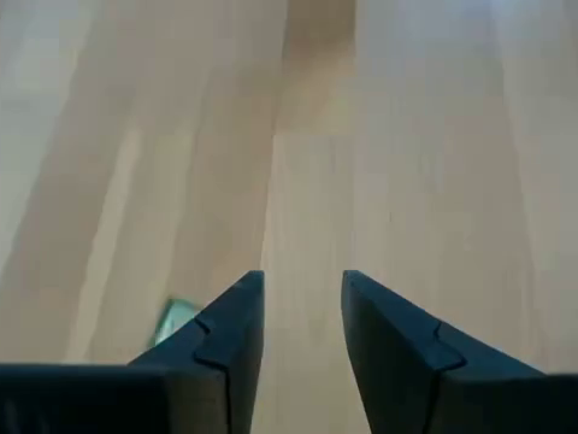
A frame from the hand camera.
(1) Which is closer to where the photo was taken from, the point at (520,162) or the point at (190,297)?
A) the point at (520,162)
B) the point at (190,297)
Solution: B)
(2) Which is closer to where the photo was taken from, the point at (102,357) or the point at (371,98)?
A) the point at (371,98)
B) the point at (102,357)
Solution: B)
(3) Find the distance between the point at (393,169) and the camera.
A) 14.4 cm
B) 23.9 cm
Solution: B)
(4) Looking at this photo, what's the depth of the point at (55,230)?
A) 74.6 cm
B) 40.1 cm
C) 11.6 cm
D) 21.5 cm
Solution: D)
